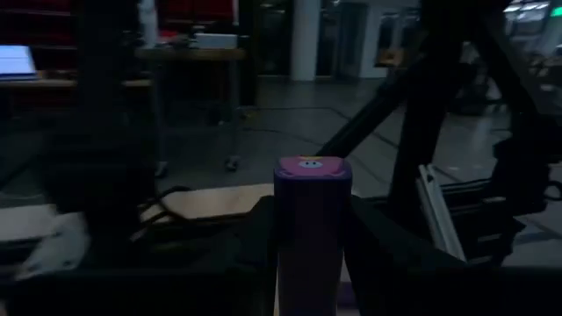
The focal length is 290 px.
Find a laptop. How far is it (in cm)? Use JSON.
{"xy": [16, 60], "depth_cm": 188.7}
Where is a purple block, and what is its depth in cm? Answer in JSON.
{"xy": [313, 178], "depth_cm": 9.0}
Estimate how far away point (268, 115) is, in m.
3.923
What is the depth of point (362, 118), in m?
0.323
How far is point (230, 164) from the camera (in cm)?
231.3
